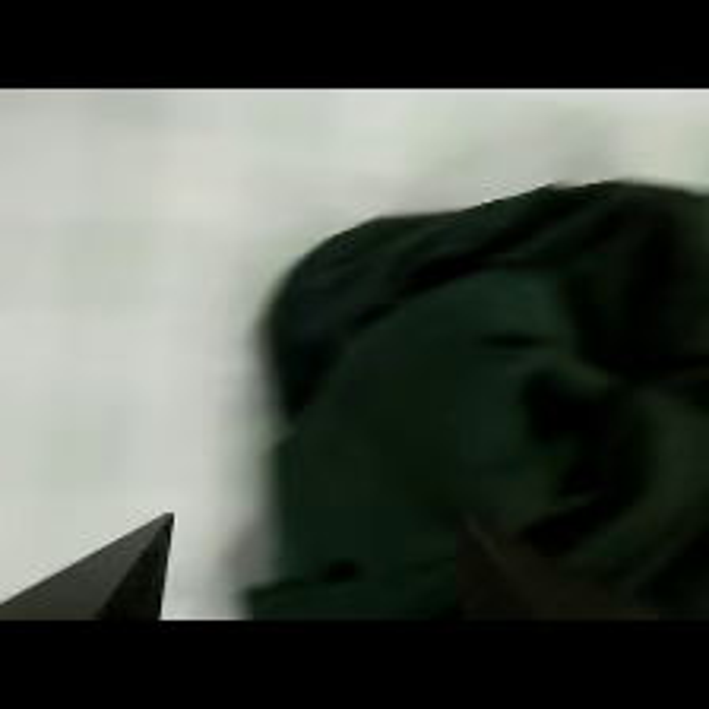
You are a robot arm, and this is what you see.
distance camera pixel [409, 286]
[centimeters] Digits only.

33.4

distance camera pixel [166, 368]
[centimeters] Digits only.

34.7

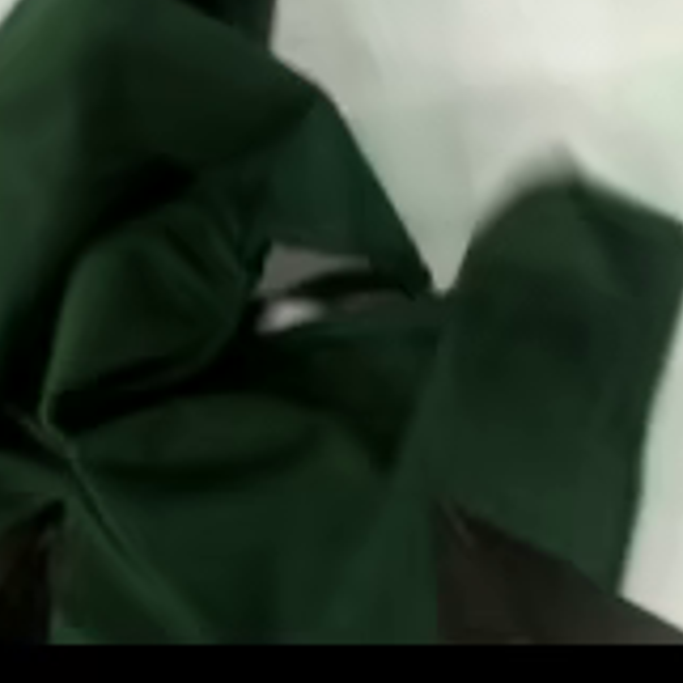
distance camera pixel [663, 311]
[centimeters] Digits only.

26.6

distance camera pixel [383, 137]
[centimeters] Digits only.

29.6

